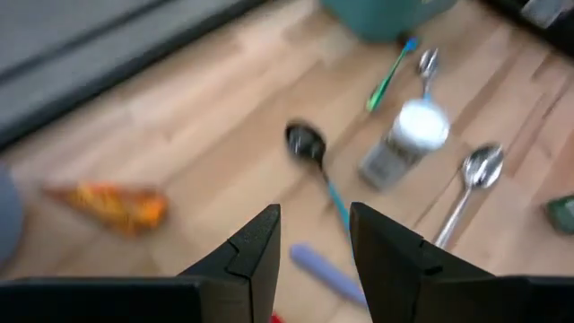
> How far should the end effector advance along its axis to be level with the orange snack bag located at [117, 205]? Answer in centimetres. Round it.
9 centimetres.
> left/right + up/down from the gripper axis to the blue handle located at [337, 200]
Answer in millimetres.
42 millimetres right, 92 millimetres down.
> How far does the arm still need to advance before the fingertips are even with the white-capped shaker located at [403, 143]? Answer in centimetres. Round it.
15 centimetres.
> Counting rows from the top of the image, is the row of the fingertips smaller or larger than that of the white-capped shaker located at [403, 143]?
Larger.
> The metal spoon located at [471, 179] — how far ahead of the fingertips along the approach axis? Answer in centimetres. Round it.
22 centimetres.
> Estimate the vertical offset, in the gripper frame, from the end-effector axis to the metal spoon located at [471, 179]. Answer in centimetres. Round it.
8 centimetres down.
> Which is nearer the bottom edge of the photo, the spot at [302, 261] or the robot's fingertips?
The spot at [302, 261].
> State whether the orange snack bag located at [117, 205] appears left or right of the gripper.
Left.
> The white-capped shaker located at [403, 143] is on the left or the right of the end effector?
Right.
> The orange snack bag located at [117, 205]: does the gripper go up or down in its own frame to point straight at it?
Down.
